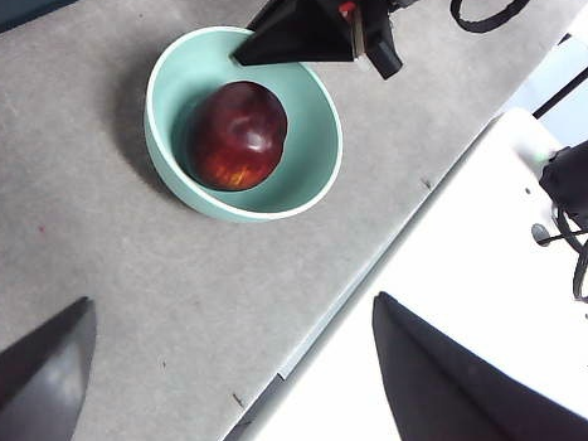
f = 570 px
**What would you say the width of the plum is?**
Somewhere near 5.3cm.

